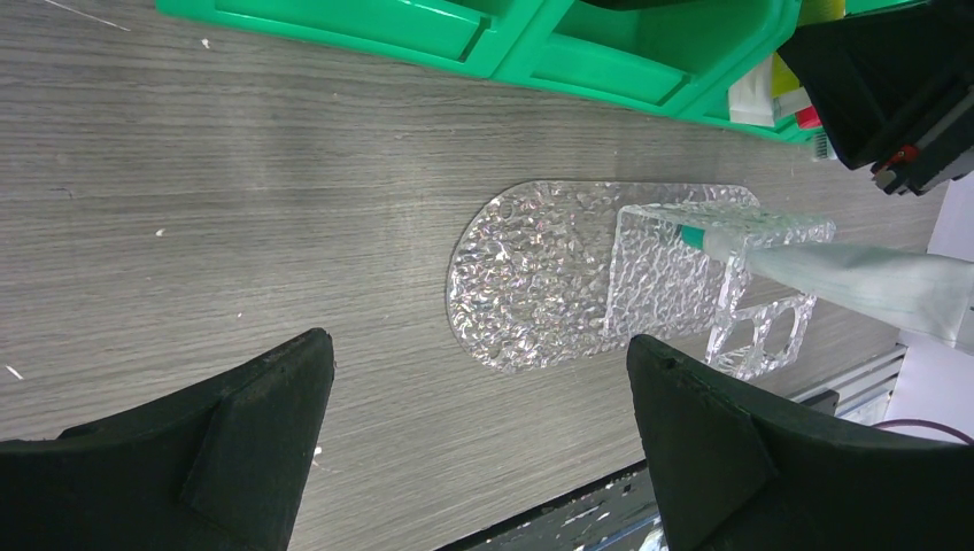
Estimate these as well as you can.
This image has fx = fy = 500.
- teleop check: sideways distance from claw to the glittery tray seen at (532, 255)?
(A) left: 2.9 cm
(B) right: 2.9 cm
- B
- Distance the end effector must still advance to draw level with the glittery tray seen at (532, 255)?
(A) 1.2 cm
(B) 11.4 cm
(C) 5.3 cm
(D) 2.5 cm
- B
